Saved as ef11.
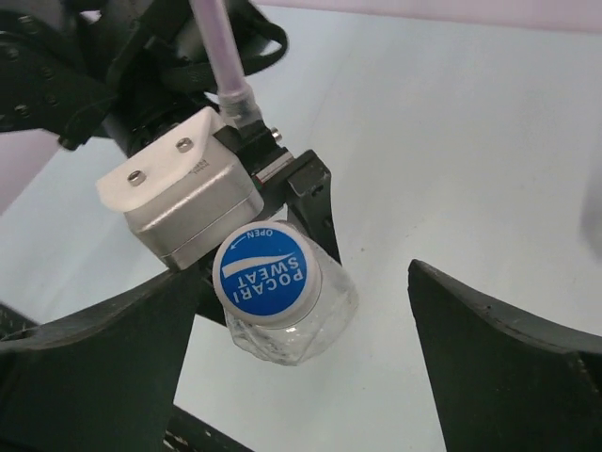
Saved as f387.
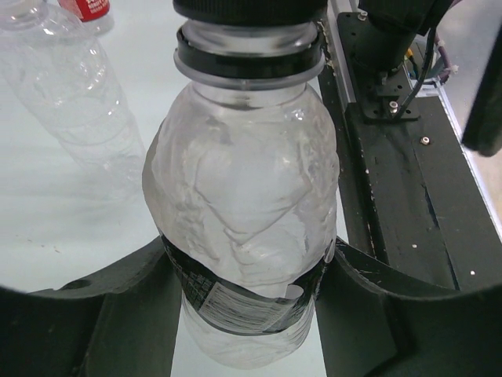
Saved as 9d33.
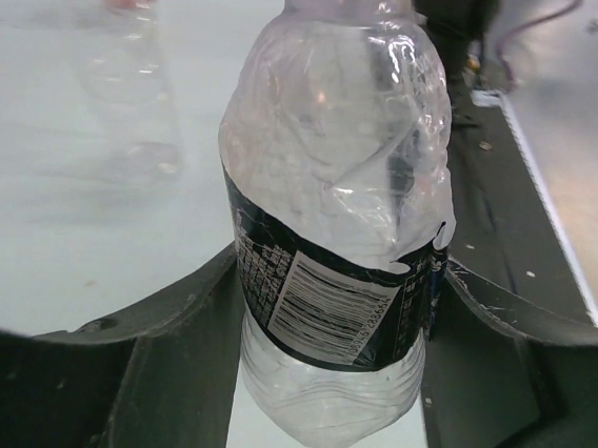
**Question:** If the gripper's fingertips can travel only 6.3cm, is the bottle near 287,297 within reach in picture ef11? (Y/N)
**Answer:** Y.

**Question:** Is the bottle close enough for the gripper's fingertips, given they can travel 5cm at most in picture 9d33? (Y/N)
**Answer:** N.

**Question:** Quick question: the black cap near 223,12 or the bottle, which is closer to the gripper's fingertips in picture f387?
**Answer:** The black cap.

